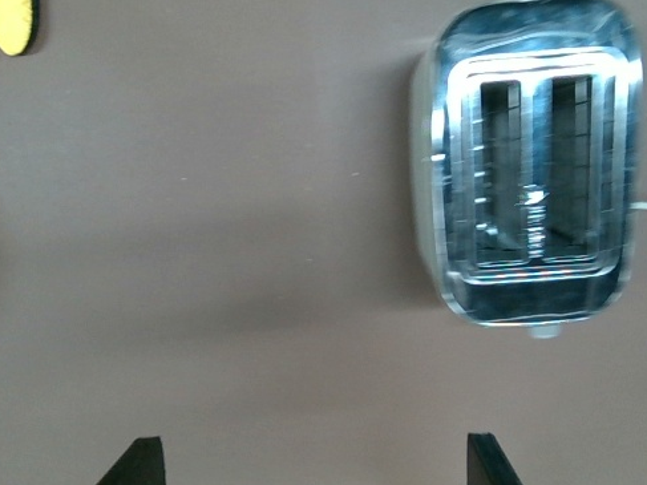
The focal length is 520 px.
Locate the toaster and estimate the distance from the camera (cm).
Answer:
[533, 156], 37.9 cm

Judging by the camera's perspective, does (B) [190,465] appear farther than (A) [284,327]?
Yes

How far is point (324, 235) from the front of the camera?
1.914 feet

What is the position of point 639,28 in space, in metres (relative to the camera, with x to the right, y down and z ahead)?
(0.329, -0.223, 0.521)

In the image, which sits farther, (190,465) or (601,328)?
(190,465)

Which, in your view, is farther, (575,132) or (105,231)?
(105,231)

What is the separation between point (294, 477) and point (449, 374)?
23.8 centimetres

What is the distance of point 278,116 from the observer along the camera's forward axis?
1.842 feet

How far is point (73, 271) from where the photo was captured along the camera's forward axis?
60.8cm

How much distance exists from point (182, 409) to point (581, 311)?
47.2 cm

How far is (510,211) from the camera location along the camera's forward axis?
0.408m

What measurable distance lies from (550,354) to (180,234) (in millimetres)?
455

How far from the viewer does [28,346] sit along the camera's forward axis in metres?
0.631

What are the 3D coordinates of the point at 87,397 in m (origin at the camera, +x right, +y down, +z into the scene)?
(-0.291, 0.192, 0.640)

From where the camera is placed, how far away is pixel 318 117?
1.834 ft

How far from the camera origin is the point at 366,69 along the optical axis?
54.6cm

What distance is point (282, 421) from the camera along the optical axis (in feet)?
2.068

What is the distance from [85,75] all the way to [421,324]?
46.2cm
